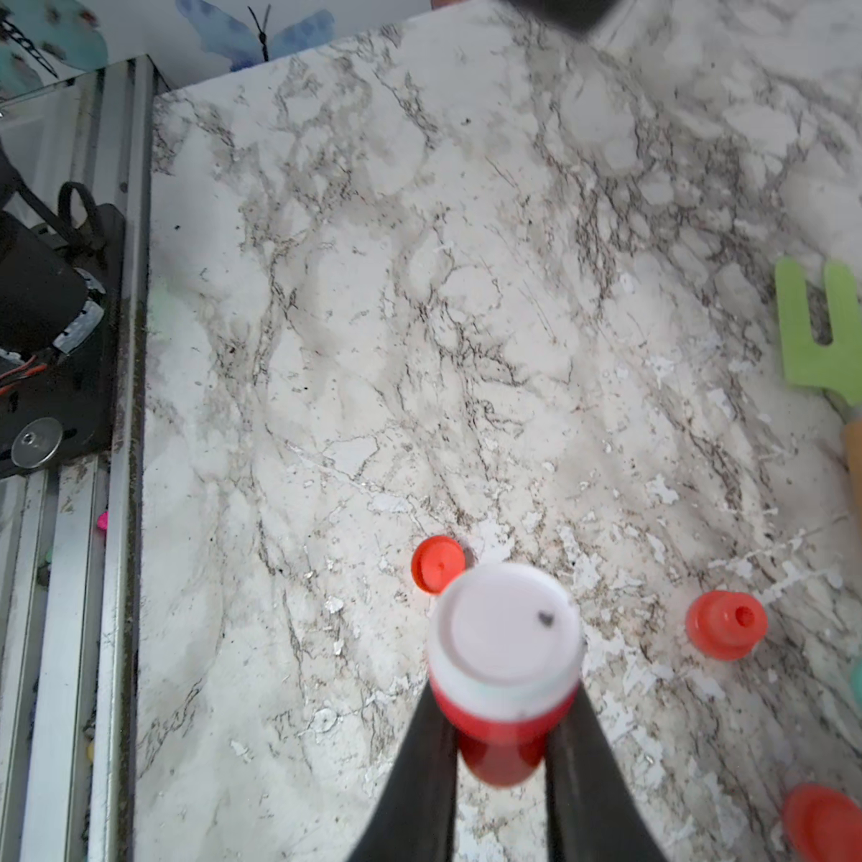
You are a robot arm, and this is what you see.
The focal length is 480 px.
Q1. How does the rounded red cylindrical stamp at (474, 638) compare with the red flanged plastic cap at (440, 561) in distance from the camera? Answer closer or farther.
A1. closer

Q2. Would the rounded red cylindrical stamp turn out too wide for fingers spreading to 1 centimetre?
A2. yes

